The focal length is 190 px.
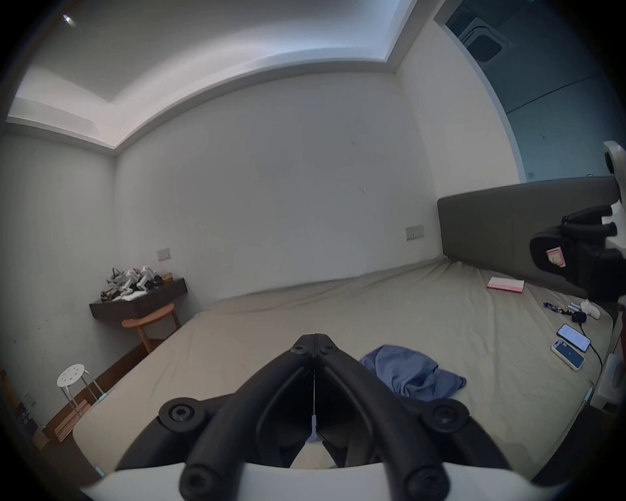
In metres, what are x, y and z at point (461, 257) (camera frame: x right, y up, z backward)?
(1.119, -0.046, -1.154)

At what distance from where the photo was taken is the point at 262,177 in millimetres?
1344

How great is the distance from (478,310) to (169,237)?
2164 millimetres

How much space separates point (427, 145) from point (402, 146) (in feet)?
0.809

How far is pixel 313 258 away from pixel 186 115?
1835mm

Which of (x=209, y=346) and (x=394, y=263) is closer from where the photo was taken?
(x=209, y=346)

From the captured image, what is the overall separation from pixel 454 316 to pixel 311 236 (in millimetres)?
1056

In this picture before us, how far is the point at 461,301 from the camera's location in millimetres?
672

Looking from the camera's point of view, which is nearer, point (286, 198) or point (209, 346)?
point (209, 346)

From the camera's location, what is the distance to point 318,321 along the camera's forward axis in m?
0.844

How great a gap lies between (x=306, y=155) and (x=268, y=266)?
89.8 cm

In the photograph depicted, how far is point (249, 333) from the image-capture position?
830mm

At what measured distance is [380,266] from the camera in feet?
4.695

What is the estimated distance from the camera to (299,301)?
1.131 metres

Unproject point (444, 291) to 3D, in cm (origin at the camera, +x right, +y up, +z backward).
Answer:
(68.1, -21.1, -82.1)

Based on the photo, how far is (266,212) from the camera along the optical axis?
1374 mm

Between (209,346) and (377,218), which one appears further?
(377,218)

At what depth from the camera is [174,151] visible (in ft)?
4.251

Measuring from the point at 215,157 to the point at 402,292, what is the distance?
1.675 m

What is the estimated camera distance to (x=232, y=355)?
0.652 meters

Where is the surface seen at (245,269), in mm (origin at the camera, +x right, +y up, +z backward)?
(-526, -146, -1426)
